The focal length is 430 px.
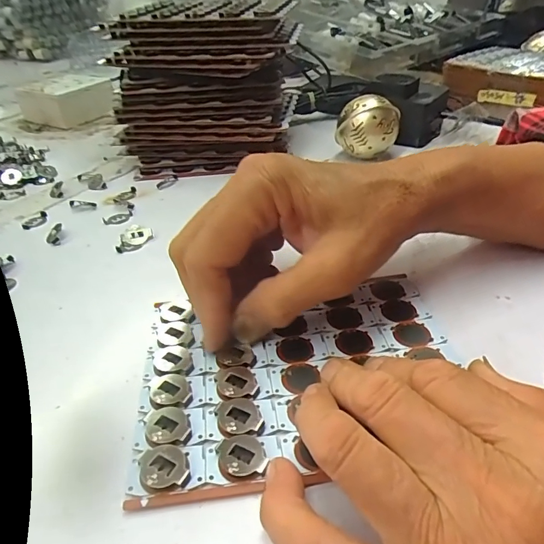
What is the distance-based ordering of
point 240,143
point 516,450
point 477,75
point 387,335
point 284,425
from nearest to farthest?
1. point 516,450
2. point 284,425
3. point 387,335
4. point 240,143
5. point 477,75

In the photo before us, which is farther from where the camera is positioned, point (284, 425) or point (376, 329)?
point (376, 329)

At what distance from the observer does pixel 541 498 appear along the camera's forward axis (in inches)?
4.14

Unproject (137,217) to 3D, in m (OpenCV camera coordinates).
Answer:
(-0.106, -0.043, 0.338)

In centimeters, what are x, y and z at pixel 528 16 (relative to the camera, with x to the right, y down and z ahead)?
(43.2, -43.0, 71.8)

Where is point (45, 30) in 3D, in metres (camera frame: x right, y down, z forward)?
(-0.454, -0.483, 0.856)

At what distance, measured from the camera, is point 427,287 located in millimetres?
250

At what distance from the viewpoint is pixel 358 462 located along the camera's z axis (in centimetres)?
12.6

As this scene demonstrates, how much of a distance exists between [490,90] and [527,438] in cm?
46.1

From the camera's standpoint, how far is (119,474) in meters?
0.168

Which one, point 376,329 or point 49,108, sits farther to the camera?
point 49,108

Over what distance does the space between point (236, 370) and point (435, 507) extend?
10.6cm

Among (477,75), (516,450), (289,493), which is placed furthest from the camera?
(477,75)

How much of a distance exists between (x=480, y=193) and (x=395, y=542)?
0.173 m

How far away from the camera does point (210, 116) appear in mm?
378

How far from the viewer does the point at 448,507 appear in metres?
0.113

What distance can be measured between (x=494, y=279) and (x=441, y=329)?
6.5 centimetres

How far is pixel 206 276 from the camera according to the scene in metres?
0.191

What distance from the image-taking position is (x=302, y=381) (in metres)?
0.198

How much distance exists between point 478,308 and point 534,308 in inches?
1.19

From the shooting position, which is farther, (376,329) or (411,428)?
(376,329)

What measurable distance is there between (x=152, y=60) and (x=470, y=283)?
30.7cm

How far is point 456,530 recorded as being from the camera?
0.358 ft
